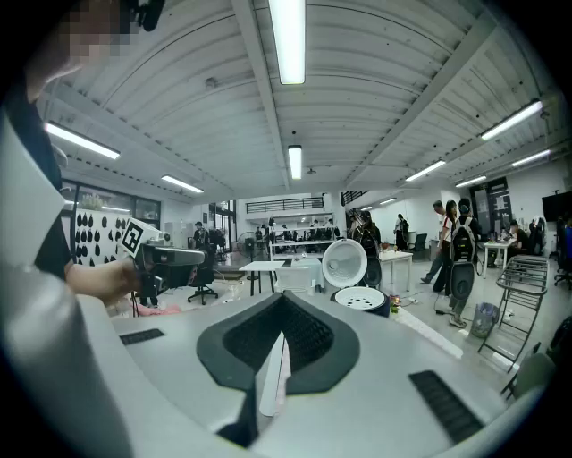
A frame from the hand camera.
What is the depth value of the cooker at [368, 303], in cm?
52.3 centimetres
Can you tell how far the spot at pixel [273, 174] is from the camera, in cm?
330.9 centimetres
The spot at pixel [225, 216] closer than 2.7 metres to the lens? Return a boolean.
false
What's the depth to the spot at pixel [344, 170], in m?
3.323 metres
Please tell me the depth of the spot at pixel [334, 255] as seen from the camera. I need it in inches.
27.5 inches
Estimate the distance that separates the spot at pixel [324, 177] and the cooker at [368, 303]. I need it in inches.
149.6 inches
